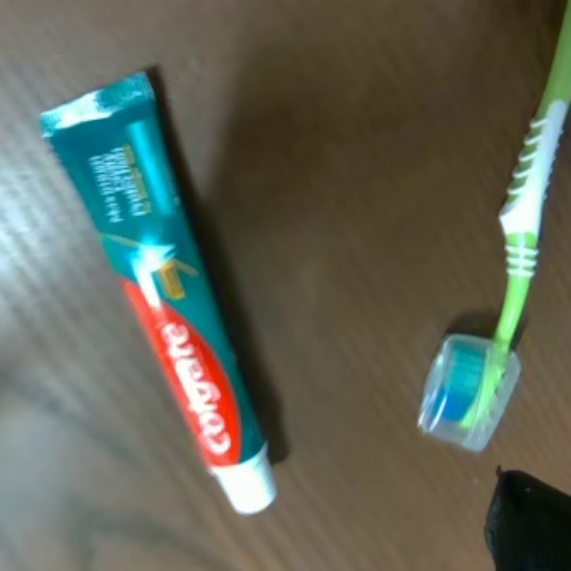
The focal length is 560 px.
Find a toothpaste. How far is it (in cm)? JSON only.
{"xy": [103, 130], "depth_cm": 15.7}
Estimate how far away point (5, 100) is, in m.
0.165
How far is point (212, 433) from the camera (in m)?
0.180
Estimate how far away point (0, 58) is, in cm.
16.1
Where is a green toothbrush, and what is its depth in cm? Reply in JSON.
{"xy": [474, 368], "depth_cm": 18.0}
